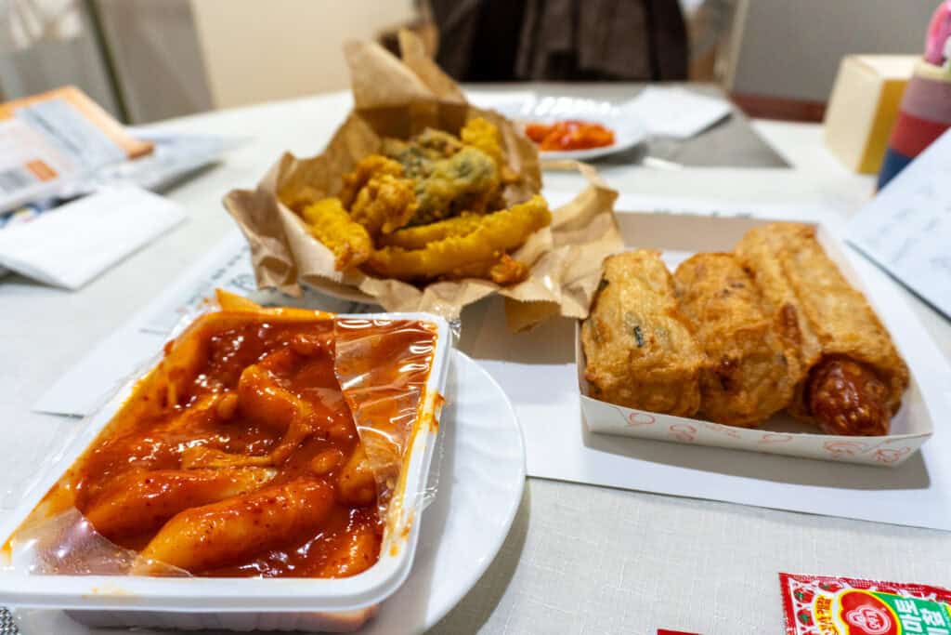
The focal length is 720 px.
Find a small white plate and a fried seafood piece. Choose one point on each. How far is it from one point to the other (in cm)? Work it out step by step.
Small white plate: at (581, 112), depth ~ 74.4 cm
Fried seafood piece: at (827, 333), depth ~ 35.4 cm
Difference across the image ~ 22.8 cm
Depth difference = 74.4 - 35.4 = 39.0 cm
Distance = sqrt(difference across the image**2 + depth difference**2) = sqrt(22.8**2 + 39.0**2) = 45.2 cm
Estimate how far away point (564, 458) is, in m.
0.34
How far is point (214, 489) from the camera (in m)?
0.28
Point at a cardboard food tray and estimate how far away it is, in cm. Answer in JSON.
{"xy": [780, 425], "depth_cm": 36.1}
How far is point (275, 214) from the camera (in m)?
0.45
